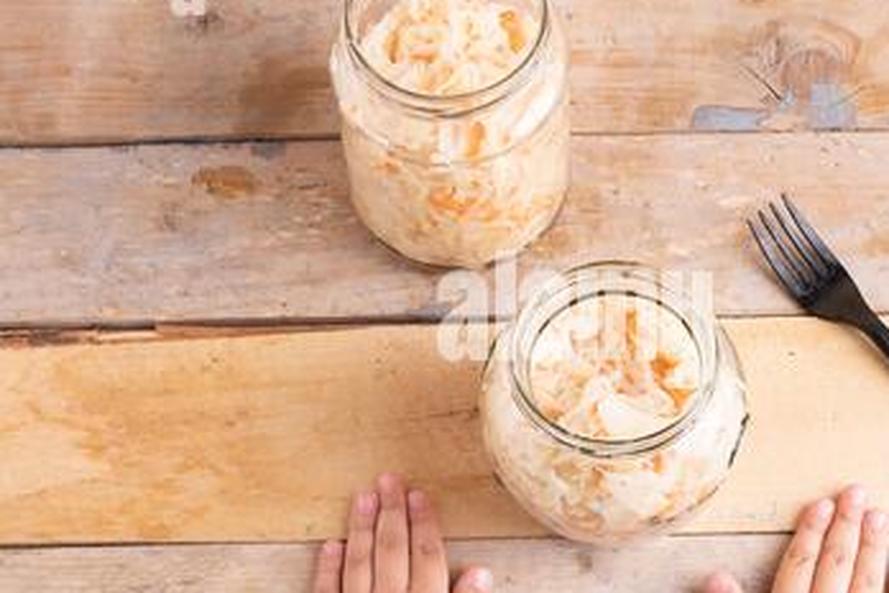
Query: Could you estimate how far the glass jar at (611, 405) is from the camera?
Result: approximately 36.5 in
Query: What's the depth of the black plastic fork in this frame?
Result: approximately 40.6 in
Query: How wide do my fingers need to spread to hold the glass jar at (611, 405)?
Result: approximately 4.1 in
